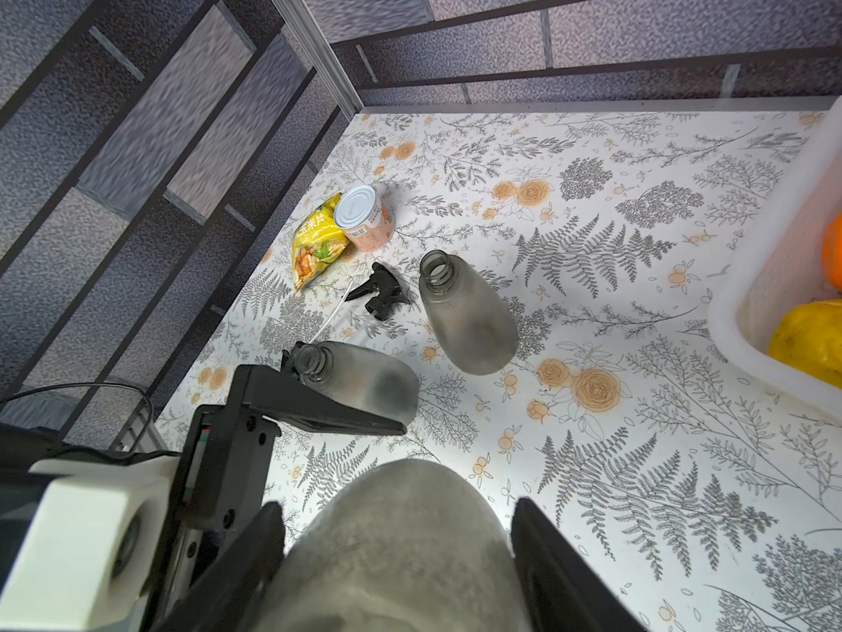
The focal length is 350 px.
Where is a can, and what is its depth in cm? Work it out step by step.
Pixel: (363, 216)
Opposite edges: (344, 194), (385, 243)
Size in the image = √((385 − 344)² + (243 − 194)²) = 64 px
Real size ≈ 9.5 cm
Depth = focal length × real size / size in the image = 350 × 9.5 / 64 = 52.0 cm
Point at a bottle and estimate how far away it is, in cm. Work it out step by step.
Pixel: (471, 319)
Opposite edges: (433, 328), (496, 292)
Size in the image = √((496 − 433)² + (328 − 292)²) = 73 px
Real size ≈ 6.5 cm
Depth = focal length × real size / size in the image = 350 × 6.5 / 73 = 31.2 cm
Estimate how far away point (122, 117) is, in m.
0.527
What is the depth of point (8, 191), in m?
0.466
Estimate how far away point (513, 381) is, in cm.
37.6
